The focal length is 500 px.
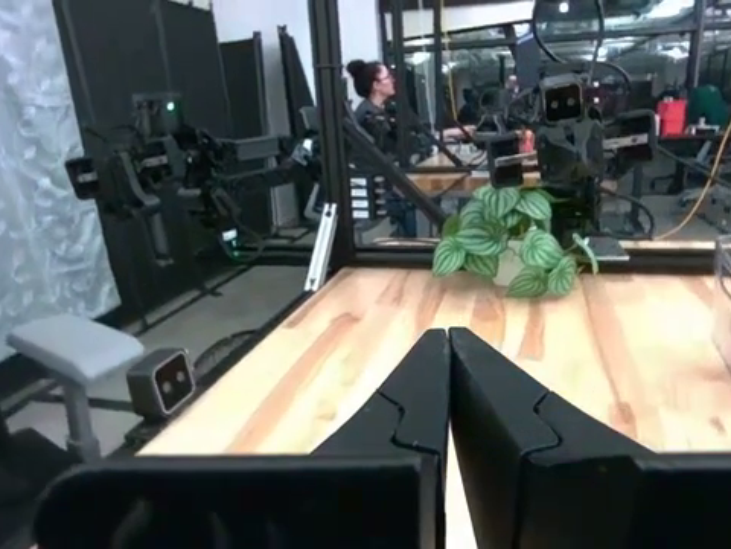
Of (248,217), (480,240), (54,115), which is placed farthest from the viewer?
(54,115)

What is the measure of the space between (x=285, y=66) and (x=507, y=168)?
11.038ft

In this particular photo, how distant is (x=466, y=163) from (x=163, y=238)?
1.33 meters

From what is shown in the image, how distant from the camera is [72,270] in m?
2.50

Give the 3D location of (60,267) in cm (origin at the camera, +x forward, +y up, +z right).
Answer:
(243.9, 3.2, -142.7)

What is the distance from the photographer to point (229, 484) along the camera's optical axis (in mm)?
36

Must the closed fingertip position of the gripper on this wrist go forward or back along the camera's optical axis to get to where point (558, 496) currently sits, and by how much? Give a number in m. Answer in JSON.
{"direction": "back", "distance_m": 0.060}

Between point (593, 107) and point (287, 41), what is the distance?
3449 millimetres

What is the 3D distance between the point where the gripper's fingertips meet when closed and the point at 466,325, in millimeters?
490

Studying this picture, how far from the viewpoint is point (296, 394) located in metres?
0.47

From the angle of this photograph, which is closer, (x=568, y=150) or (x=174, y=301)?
(x=568, y=150)

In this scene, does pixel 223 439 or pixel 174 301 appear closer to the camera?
pixel 223 439

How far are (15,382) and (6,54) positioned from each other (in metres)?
1.41

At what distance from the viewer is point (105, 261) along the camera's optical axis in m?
2.69

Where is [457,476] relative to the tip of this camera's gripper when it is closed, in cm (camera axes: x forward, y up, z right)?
(23.8, -12.5, 4.6)

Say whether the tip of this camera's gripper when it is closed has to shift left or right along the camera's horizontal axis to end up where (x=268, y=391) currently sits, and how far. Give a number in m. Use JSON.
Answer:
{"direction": "left", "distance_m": 0.110}

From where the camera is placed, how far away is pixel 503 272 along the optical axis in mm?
656

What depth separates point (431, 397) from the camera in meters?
0.07

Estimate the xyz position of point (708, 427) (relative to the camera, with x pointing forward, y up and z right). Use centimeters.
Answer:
(36.4, -12.0, 27.0)

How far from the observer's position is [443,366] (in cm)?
8.3

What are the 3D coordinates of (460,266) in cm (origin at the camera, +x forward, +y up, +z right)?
(67.3, 1.1, 13.2)

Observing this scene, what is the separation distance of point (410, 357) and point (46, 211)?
108.26 inches

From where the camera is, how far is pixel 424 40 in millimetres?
3328

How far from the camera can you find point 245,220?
94.1 cm

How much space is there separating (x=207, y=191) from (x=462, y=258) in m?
0.47

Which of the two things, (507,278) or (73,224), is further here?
(73,224)

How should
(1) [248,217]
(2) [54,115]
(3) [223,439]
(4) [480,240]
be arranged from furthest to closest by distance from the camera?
(2) [54,115], (1) [248,217], (4) [480,240], (3) [223,439]
